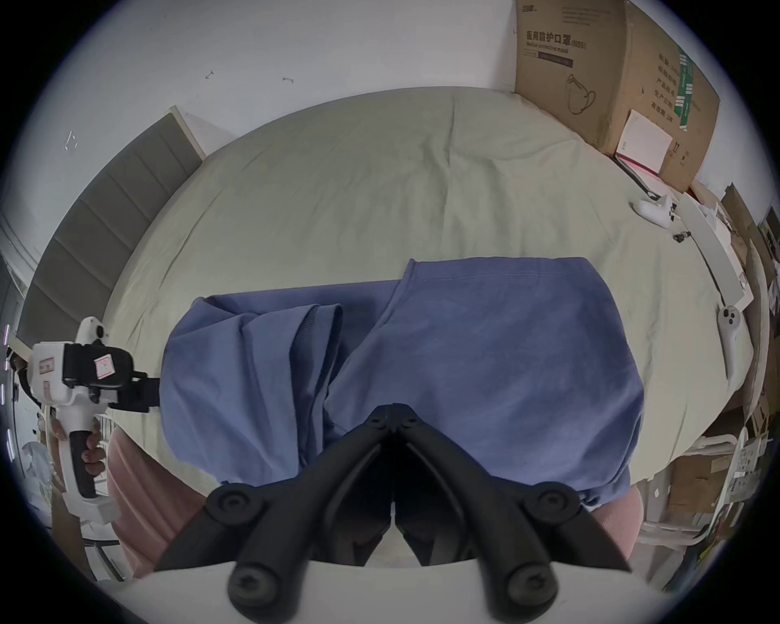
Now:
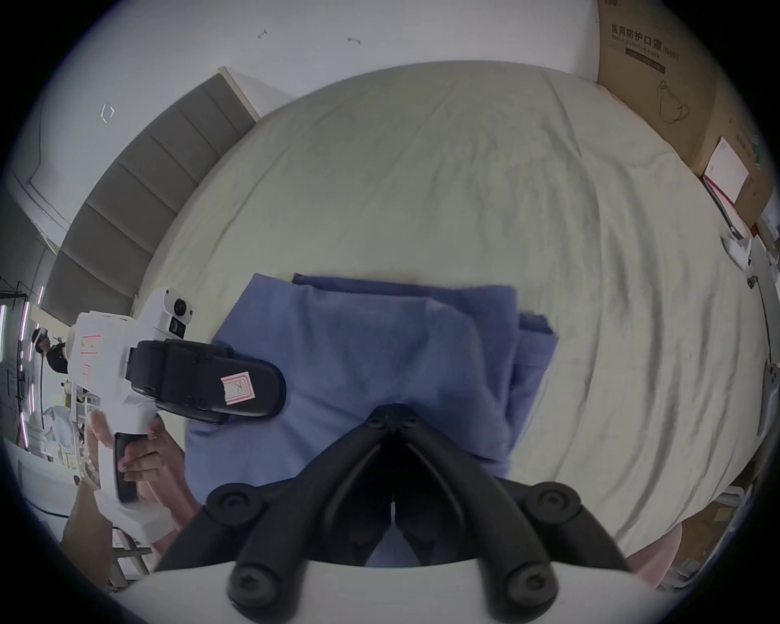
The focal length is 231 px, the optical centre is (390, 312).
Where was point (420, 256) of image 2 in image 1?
[293, 269]
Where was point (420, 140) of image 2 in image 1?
[314, 177]
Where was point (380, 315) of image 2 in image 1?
[259, 311]
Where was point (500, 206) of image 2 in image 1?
[357, 222]
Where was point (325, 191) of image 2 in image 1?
[241, 228]
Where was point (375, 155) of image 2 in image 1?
[279, 195]
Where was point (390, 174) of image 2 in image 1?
[286, 210]
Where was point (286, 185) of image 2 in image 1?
[216, 224]
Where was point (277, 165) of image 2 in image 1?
[212, 207]
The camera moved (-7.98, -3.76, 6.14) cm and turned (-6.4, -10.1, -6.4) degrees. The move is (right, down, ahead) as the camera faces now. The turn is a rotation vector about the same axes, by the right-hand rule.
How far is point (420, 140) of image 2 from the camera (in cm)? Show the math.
In image 1: (314, 177)
Lens distortion: too large to triangulate
Depth ~ 24.5 cm
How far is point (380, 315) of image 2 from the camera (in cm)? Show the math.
In image 1: (259, 311)
Lens distortion: too large to triangulate
Depth ~ 15.5 cm
